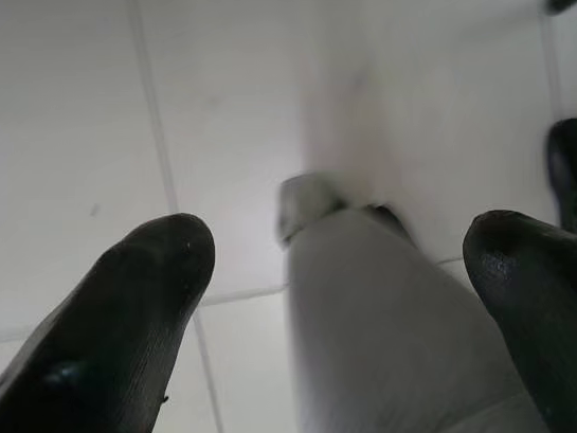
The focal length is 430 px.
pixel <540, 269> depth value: 73 mm
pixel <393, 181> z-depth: 612 mm
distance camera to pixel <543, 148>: 589 mm
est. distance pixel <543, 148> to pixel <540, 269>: 615 mm
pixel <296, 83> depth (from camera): 613 mm
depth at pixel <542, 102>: 578 mm
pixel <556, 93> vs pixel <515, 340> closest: pixel <515, 340>
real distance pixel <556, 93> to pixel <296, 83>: 363 mm
